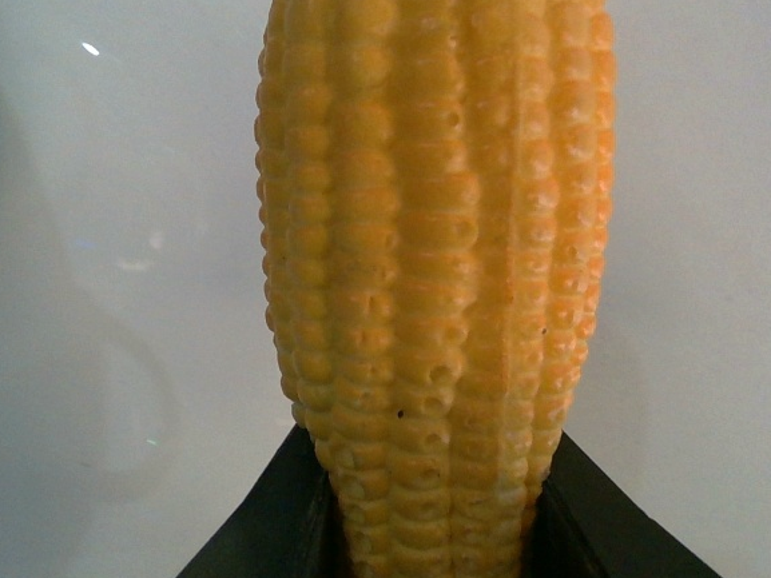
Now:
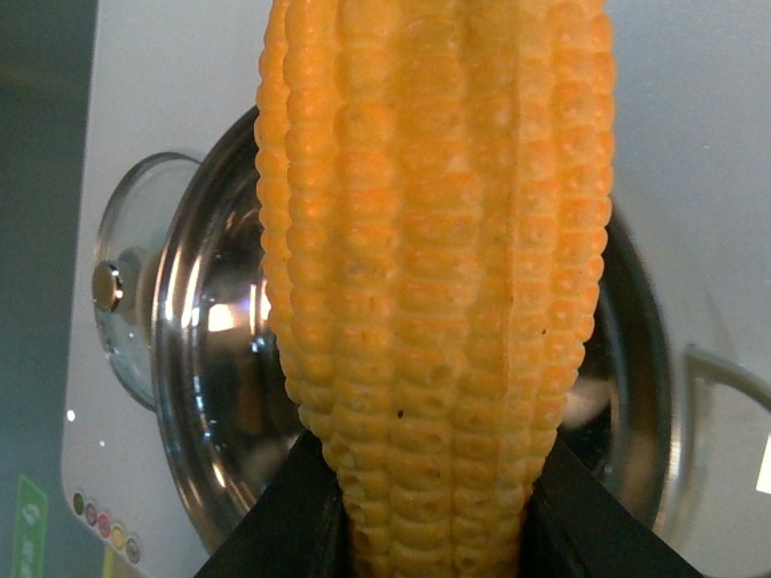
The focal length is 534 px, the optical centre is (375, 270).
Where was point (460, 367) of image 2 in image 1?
moved
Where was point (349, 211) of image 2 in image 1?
moved
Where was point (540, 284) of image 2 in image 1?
moved
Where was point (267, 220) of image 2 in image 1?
moved
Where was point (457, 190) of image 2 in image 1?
moved
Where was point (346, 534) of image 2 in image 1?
on the gripper
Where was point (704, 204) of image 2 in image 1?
[17, 3]
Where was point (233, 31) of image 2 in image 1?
out of view
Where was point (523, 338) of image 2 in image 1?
moved
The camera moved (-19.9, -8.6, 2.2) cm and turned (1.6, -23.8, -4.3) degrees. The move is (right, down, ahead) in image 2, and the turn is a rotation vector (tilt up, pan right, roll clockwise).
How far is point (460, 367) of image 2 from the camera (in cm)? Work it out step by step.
Match in image 1: it moved, so can't triangulate
Estimated depth ≈ 6.3 cm
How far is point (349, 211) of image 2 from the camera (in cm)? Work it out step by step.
Match in image 1: it moved, so can't triangulate
Estimated depth ≈ 6.3 cm
